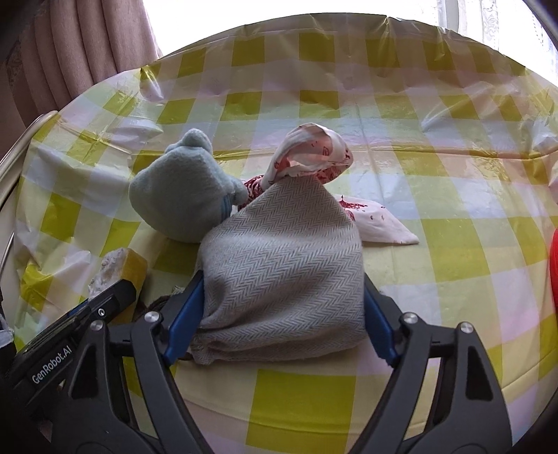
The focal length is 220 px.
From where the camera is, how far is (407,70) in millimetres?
239

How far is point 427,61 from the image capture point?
0.22 metres

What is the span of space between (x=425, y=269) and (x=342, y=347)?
80 millimetres

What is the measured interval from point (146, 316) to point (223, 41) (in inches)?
15.88

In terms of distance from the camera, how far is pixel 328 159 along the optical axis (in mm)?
108

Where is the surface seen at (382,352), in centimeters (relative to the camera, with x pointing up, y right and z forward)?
(-5.4, 4.0, 6.6)

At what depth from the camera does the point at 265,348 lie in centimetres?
9.8

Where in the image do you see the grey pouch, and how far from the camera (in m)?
(283,265), 0.092 m

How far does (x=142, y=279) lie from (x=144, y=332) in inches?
3.94

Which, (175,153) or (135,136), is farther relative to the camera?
(135,136)

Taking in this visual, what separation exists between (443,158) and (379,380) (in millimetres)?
229

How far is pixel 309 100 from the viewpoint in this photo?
27.6cm

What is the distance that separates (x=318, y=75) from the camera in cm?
27.1

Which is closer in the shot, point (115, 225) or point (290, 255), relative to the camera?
point (290, 255)

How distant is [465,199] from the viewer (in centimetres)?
14.8

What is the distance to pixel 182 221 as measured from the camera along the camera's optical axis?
0.426 ft

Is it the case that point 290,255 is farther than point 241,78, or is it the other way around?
point 241,78

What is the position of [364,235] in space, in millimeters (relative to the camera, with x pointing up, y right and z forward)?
(-13, 57, 141)
